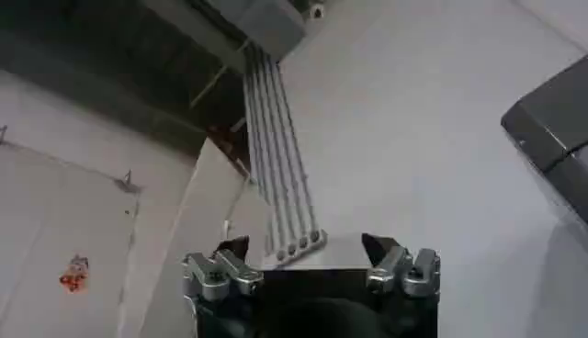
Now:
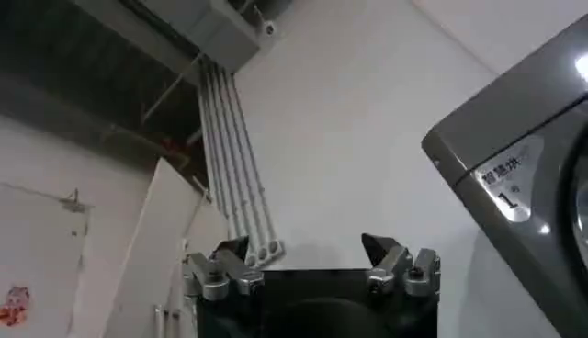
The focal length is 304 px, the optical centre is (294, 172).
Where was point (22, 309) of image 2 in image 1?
[82, 276]
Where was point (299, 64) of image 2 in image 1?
[348, 49]
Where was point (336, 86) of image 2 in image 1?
[387, 71]
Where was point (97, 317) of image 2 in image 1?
[145, 291]
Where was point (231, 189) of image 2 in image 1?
[274, 176]
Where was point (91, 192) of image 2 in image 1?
[142, 174]
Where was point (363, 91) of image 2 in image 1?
[417, 75]
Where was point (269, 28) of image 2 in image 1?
[317, 11]
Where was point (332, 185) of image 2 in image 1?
[379, 174]
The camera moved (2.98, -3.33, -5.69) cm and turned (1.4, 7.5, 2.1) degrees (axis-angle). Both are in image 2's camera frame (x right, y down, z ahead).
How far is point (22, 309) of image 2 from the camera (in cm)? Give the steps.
Match in image 1: (82, 276)
Lens distortion: small
With the camera's turn undone = (82, 276) rotated by (-1.4, -7.5, -2.1) degrees = (19, 306)
Disparity in x = 19 - 22 = -3 px, too small to triangulate
Depth ≈ 196.4 cm
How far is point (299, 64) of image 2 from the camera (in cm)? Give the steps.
Match in image 1: (348, 49)
Lens distortion: small
With the camera's turn undone = (348, 49) rotated by (-1.4, -7.5, -2.1) degrees = (303, 58)
Disparity in y = 58 - 64 = -6 px, too small to triangulate
Depth ≈ 249.1 cm
